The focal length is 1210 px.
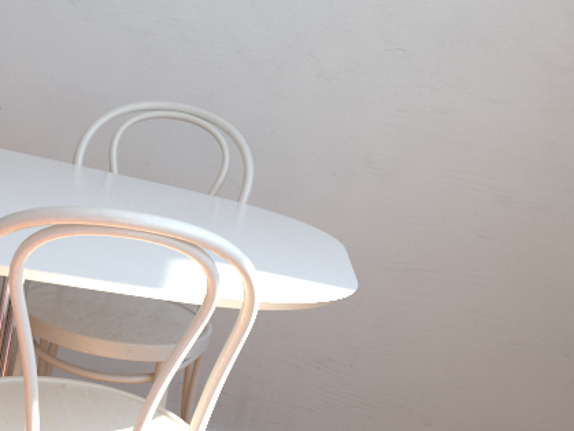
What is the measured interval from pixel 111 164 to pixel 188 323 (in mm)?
405

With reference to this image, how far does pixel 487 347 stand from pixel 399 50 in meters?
0.80

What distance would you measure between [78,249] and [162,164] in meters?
1.22

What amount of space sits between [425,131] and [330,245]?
2.88ft

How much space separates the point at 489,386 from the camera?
318 cm

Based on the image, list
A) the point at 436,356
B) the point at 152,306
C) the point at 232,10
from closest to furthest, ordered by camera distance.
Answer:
the point at 152,306, the point at 232,10, the point at 436,356

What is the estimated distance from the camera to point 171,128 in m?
3.02

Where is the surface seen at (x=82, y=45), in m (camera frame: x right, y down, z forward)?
(-0.51, -0.42, 2.98)

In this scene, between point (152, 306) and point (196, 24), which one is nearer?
point (152, 306)

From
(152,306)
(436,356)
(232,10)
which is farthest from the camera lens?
(436,356)

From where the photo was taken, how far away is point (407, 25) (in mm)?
2994

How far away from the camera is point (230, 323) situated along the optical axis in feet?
10.3

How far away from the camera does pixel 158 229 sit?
1474 millimetres

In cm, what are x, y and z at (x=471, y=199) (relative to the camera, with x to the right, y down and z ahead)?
(47, -4, 308)

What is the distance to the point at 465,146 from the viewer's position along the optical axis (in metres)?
3.06

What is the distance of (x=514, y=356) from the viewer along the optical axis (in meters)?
3.17

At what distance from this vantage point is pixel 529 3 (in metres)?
2.99

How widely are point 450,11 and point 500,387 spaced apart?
976 mm

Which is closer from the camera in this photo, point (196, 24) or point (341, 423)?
point (196, 24)

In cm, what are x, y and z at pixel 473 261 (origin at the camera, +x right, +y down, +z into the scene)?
(47, 12, 312)

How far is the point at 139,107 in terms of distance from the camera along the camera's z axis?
8.76 feet

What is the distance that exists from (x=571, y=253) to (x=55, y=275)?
1.77 meters
